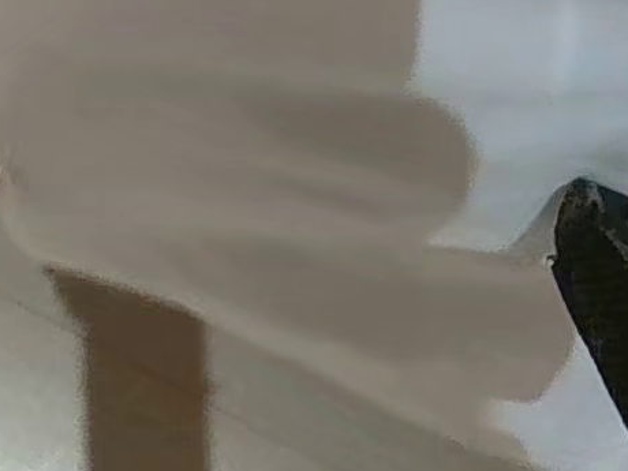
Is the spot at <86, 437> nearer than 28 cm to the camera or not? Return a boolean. False
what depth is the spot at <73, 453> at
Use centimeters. 63.3 cm.
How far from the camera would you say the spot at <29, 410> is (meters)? Somewhere near 0.628 m.
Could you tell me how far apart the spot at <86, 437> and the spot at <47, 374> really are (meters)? Around 0.055 m.
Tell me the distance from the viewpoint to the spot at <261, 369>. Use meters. Its depth is about 0.684 m.
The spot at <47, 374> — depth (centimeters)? 63.4 cm or so.
